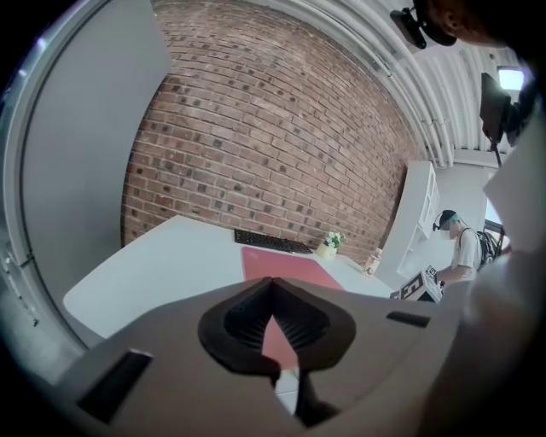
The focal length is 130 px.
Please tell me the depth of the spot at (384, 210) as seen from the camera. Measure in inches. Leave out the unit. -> 41.5
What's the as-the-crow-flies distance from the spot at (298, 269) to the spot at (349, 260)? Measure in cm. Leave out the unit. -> 60.8
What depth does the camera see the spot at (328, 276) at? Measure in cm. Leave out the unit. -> 51.0
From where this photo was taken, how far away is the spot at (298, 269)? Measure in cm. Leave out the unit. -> 50.0
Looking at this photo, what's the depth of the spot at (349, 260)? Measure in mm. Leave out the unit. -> 857
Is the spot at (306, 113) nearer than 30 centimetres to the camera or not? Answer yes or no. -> No
